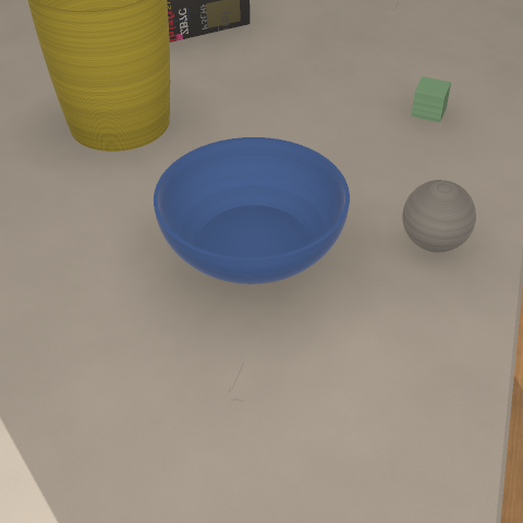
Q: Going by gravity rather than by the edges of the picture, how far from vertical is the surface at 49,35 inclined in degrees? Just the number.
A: 2
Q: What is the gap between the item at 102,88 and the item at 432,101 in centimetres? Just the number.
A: 15.1
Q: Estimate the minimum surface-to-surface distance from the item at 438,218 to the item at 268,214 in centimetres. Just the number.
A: 3.2
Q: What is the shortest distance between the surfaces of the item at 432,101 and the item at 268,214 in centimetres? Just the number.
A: 11.4
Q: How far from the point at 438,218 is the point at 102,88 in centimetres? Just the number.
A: 19.7
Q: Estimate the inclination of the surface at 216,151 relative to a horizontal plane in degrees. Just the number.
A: 84
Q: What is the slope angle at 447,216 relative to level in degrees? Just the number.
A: 50
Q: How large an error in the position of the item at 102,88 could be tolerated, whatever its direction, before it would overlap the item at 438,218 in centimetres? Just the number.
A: 16.0
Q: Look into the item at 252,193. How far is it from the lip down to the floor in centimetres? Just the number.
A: 3.1
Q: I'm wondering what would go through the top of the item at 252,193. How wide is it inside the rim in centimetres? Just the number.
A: 9.0
